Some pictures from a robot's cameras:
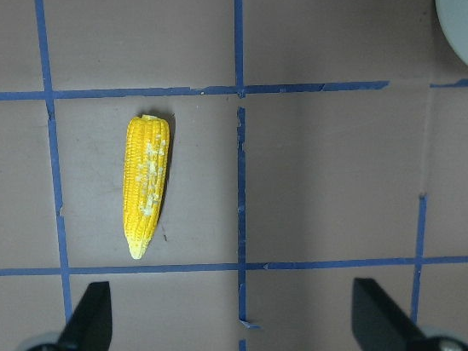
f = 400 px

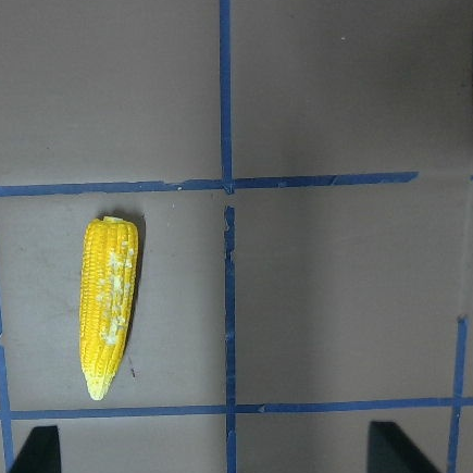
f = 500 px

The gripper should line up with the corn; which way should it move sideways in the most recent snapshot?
left
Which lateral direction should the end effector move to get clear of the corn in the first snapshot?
right
